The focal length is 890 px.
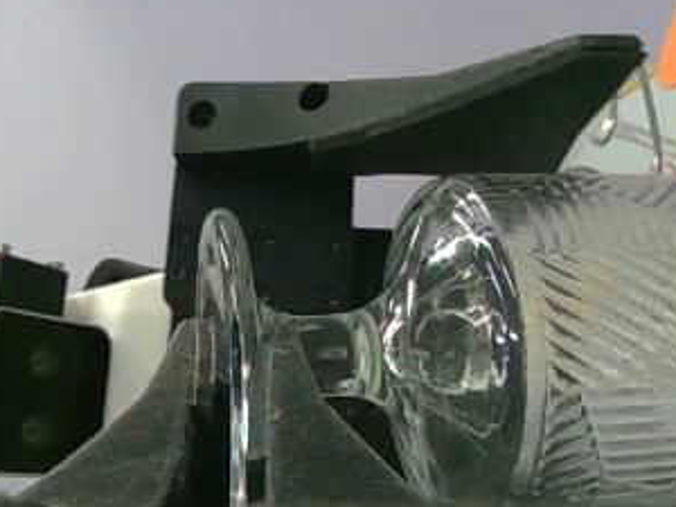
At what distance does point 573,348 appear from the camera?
147 mm

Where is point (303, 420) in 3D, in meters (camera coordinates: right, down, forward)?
(-0.004, 0.019, 0.099)

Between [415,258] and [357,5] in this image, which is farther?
[357,5]

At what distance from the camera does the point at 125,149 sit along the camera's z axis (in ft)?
2.804

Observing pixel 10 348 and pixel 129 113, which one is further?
pixel 129 113

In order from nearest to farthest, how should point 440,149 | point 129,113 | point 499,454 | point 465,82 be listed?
1. point 499,454
2. point 465,82
3. point 440,149
4. point 129,113

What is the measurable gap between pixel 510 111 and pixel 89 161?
28.30 inches

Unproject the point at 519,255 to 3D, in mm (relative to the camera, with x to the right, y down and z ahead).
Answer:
(30, 0, 149)

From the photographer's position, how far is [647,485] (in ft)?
0.493

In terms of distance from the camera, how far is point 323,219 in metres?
0.236

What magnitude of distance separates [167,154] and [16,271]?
64.9 centimetres

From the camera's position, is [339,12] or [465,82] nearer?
[465,82]

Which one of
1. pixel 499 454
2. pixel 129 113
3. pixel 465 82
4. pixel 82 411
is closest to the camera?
pixel 499 454

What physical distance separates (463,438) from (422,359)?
1.5 cm

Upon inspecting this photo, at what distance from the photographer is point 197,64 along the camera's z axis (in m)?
0.875

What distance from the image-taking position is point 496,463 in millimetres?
147

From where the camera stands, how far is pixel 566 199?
16.1cm

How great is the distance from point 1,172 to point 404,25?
0.431m

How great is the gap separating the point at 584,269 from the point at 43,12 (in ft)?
2.678

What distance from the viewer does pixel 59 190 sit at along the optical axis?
2.757 feet

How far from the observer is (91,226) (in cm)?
84.2

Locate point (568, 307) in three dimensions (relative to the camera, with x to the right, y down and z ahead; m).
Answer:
(0.038, 0.009, 0.149)

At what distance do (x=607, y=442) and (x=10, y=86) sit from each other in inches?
31.87
